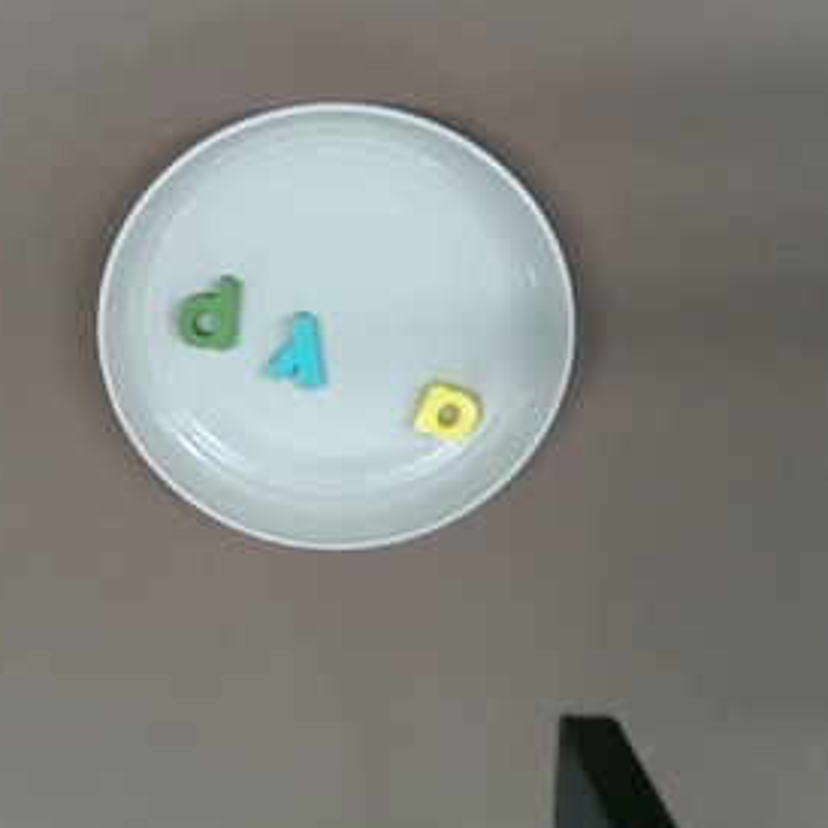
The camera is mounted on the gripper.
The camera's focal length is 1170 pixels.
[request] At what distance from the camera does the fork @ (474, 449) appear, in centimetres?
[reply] Not in this picture
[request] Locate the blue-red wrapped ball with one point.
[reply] Not visible
[request] At which pixel can you see the beige plate, and how far away, in centimetres?
[reply] (355, 191), 48.7cm
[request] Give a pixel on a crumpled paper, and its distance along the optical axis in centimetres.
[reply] Crumpled paper not visible
